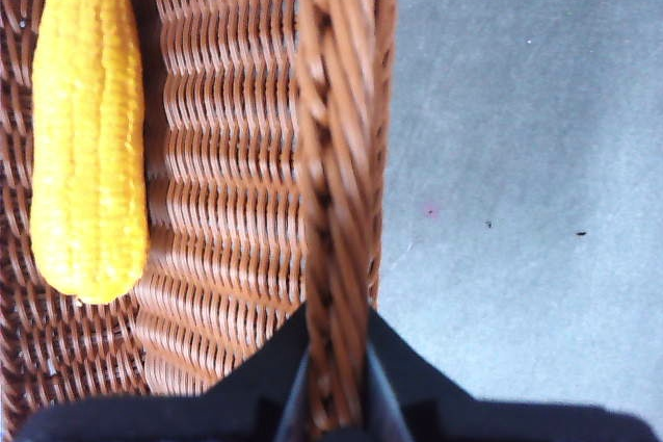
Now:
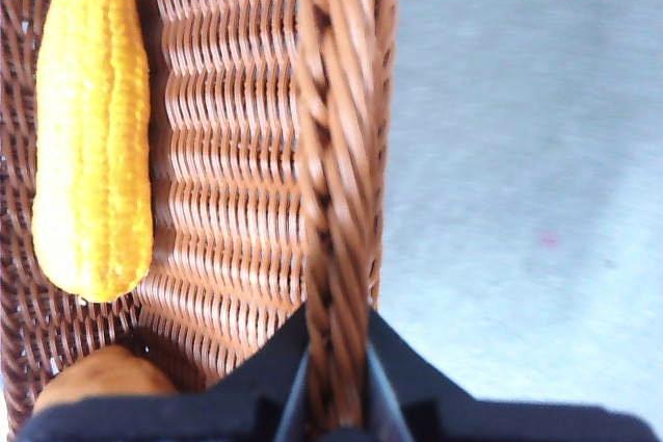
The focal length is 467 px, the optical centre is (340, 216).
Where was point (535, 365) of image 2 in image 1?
[441, 330]
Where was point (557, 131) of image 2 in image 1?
[418, 108]
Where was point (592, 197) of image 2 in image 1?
[460, 164]
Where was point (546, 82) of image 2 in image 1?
[399, 65]
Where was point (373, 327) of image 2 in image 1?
on the gripper
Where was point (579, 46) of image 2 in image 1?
[422, 26]
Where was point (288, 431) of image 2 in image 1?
on the gripper
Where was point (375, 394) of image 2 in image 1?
on the gripper
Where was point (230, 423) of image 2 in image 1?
on the gripper
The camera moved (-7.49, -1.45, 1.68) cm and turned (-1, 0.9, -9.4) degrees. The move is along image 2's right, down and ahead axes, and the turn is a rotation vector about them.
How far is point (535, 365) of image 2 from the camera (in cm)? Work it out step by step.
Match in image 1: (441, 330)
Lens distortion: small
With the camera's turn undone = (441, 330) rotated by (1, -0.9, 9.4) degrees = (414, 335)
Shift in x = 414 − 535 = -121 px
Pixels from centre = 414 − 340 = 74 px
Depth = (focal length × move right − pixels from centre × move ahead) ÷ shift = (467 × (-7.49) − 74 × 1.68) ÷ (-121) = (-3497.83 − 124.32) ÷ (-121) = -3622.15 ÷ (-121) = 29.9 cm
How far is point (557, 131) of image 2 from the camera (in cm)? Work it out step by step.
Match in image 1: (418, 108)
Lens distortion: small
With the camera's turn undone = (418, 108) rotated by (1, -0.9, 9.4) degrees = (428, 113)
Shift in x = 428 − 557 = -129 px
Pixels from centre = 428 − 340 = 88 px
Depth = (focal length × move right − pixels from centre × move ahead) ÷ shift = (467 × (-7.49) − 88 × 1.68) ÷ (-129) = (-3497.83 − 147.84) ÷ (-129) = -3645.67 ÷ (-129) = 28.3 cm
